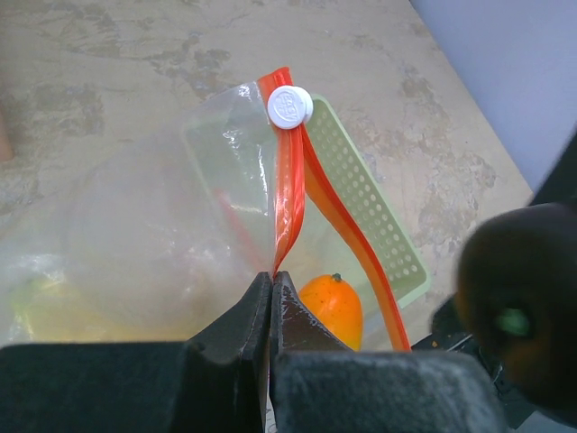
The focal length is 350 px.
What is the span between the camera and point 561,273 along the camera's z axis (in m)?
0.079

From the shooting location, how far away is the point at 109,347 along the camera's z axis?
33mm

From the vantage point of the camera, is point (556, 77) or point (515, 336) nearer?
point (515, 336)

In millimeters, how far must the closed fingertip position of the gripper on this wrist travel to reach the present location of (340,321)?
97

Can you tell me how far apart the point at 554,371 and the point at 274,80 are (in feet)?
0.399

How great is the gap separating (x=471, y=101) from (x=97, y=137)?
718 millimetres

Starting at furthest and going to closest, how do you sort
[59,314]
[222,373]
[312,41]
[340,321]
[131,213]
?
[312,41]
[131,213]
[59,314]
[340,321]
[222,373]

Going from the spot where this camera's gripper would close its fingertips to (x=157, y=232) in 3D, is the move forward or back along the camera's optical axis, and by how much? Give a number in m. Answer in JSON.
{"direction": "forward", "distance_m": 0.252}

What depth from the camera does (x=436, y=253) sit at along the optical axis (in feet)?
1.812

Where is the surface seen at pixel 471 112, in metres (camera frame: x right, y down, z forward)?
(0.377, -0.226, 0.732)

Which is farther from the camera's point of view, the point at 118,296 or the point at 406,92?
the point at 406,92

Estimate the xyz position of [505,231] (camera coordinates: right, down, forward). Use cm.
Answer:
(5.8, 0.3, 9.4)

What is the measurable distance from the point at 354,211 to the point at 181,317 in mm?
268

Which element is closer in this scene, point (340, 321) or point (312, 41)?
point (340, 321)

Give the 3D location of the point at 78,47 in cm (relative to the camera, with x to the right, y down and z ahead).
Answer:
(-29.3, -23.6, 47.4)

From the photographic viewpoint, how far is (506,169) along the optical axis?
2.293 feet

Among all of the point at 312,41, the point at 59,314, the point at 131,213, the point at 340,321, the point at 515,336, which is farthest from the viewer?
the point at 312,41

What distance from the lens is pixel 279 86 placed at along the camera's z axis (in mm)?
131

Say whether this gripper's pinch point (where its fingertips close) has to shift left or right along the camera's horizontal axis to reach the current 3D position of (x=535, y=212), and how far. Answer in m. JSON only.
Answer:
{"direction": "right", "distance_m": 0.073}

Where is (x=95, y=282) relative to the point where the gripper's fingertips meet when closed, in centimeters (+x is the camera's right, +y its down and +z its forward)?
(-20.0, 4.2, 21.8)

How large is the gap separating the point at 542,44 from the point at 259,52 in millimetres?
533

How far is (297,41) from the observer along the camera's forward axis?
629 millimetres

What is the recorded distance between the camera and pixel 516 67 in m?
0.701

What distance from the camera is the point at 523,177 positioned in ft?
2.326

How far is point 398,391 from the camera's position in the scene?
3.0 cm

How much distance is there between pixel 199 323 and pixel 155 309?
0.049 metres

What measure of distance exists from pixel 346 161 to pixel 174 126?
23.8cm
